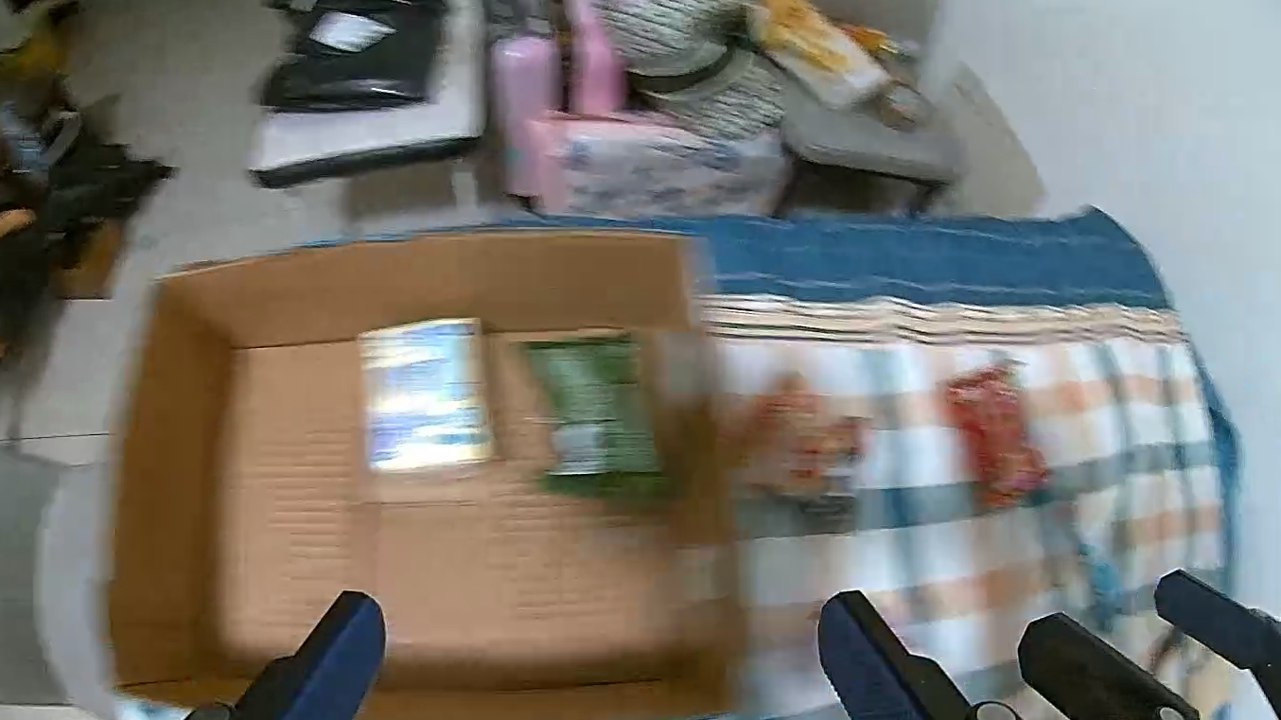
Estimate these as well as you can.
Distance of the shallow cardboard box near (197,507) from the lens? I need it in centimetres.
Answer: 30.9 centimetres
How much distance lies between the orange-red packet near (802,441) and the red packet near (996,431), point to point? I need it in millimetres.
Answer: 177 millimetres
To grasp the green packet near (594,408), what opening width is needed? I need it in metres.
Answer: 0.056 metres
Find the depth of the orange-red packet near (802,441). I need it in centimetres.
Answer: 32.8 centimetres
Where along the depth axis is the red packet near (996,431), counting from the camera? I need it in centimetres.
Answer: 35.8 centimetres
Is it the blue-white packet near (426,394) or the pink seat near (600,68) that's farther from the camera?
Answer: the pink seat
